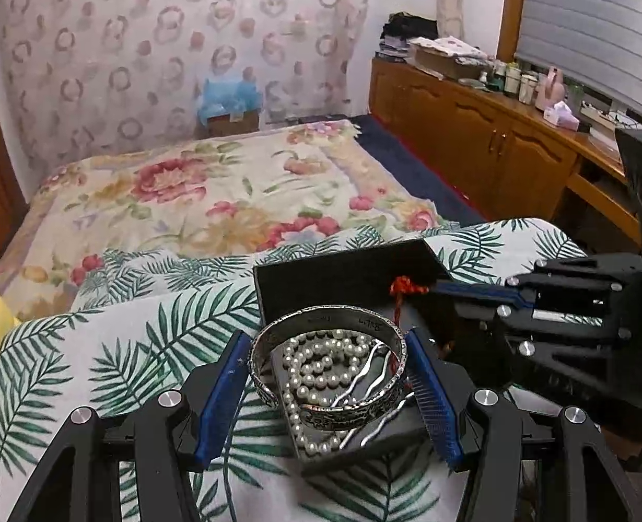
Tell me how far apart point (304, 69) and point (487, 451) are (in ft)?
6.961

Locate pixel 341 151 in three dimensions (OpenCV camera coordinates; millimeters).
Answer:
(77, -410, 1152)

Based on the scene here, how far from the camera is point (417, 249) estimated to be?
0.232 metres

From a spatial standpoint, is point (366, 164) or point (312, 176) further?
point (366, 164)

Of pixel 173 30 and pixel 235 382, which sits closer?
pixel 235 382

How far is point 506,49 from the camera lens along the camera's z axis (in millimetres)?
1333

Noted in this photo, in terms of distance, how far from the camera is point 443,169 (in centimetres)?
162.1

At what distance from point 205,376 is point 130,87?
6.547 ft

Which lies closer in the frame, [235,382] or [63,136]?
[235,382]

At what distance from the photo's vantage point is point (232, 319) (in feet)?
0.793

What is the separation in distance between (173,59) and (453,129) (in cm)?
161.2

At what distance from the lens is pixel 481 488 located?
47 millimetres

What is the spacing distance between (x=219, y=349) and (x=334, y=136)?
3.862 ft

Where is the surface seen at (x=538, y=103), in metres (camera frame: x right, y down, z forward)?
(1.053, -0.759, 1.154)

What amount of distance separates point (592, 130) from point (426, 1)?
57.40 inches

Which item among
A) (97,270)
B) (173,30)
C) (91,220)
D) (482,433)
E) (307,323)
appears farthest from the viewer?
(173,30)

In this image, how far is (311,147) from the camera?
3.814 feet

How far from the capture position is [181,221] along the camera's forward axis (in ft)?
2.594

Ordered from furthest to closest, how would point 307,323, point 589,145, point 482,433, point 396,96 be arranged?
1. point 396,96
2. point 589,145
3. point 307,323
4. point 482,433

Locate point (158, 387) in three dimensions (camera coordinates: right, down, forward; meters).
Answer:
(-0.115, 0.090, 0.193)

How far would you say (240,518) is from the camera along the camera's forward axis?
0.138 meters

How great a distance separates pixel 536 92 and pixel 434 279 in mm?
1623

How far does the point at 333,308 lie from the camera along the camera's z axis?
13.6 cm
